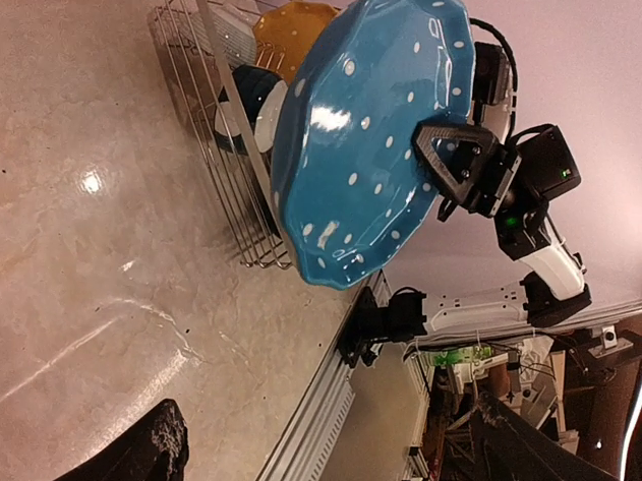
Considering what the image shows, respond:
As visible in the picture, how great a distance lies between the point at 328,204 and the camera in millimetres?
193

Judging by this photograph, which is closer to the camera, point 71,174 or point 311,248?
point 311,248

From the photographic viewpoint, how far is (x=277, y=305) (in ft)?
1.690

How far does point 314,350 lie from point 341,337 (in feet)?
0.319

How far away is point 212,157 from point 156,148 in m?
0.091

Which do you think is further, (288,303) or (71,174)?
(288,303)

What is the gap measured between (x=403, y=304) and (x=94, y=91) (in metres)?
0.596

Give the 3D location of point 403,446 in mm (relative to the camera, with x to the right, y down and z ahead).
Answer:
(219, 549, 833)

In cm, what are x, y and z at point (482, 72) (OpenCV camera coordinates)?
(13.9, -14.4, 26.5)

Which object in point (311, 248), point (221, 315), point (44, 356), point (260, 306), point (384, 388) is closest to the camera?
point (311, 248)

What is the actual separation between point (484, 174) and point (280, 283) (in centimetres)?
34.6

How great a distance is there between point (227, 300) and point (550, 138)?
407 mm

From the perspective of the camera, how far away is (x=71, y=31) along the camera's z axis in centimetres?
27.5

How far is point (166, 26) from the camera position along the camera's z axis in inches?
15.80

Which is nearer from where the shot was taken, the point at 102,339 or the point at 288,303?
the point at 102,339

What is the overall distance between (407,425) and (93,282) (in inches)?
34.59

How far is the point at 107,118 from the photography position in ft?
1.041

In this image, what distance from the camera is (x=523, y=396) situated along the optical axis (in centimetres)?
88.0

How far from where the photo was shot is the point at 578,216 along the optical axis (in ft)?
2.121

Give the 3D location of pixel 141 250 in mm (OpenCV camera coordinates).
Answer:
(-182, 10, 336)

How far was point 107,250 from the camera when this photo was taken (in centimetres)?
30.0

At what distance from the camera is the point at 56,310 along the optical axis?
9.58 inches

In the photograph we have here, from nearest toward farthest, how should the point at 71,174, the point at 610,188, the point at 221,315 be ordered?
the point at 71,174, the point at 221,315, the point at 610,188
